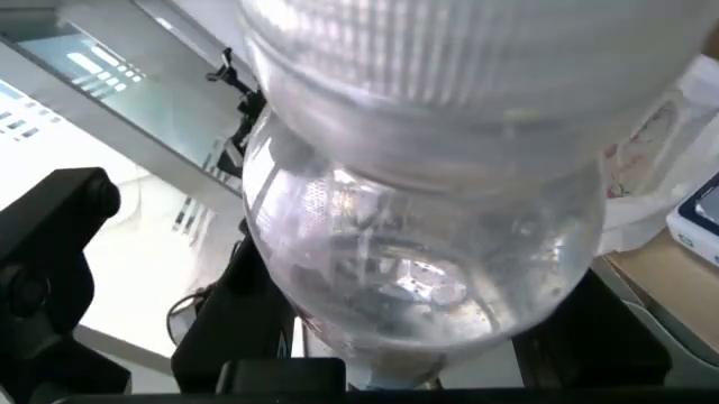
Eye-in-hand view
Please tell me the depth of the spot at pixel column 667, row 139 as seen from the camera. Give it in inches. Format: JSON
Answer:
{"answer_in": 23}
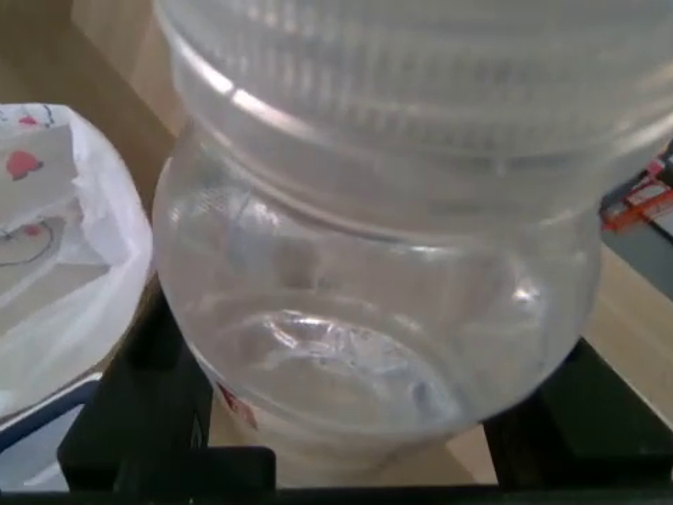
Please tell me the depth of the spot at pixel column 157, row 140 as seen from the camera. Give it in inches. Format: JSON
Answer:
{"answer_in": 24}
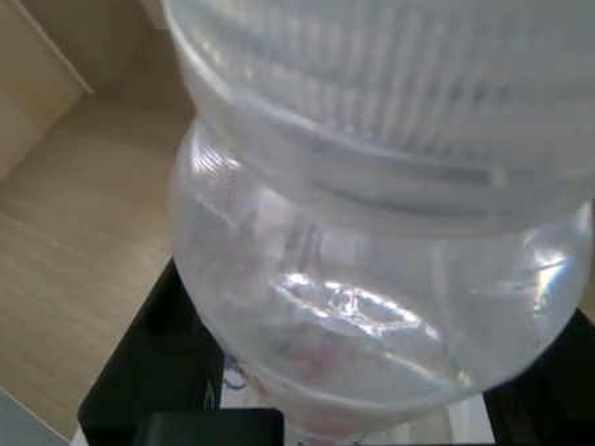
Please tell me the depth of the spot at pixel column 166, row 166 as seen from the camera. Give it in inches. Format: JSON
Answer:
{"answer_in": 18}
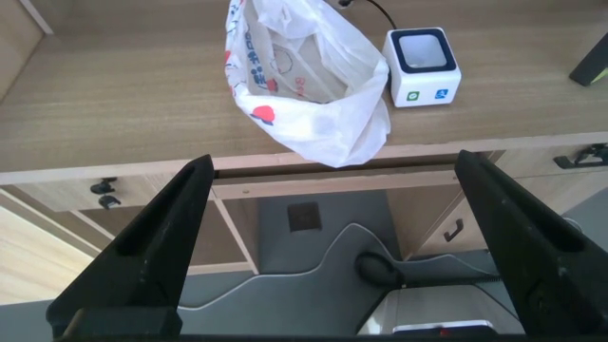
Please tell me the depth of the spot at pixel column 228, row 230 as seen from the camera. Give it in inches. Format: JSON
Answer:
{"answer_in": 40}
